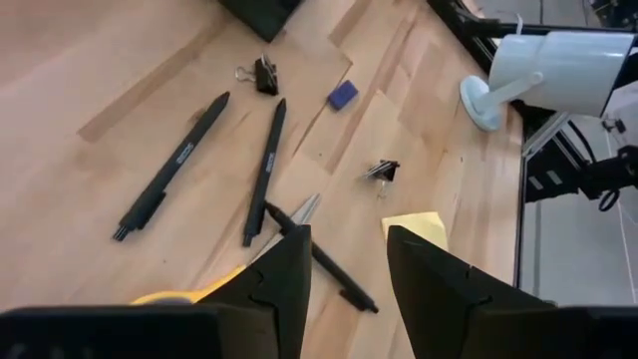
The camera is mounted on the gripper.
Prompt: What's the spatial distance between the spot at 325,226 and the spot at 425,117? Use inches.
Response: 9.6

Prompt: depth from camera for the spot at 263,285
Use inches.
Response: 2.5

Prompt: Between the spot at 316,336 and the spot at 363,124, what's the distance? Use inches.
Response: 8.9

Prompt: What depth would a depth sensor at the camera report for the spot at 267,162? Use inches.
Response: 10.8

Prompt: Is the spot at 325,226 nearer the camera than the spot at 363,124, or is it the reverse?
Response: spot at 325,226

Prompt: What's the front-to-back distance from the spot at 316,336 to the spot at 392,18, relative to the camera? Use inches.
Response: 8.6

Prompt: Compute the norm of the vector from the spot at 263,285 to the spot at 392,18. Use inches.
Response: 20.0

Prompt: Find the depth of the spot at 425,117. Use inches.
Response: 17.7

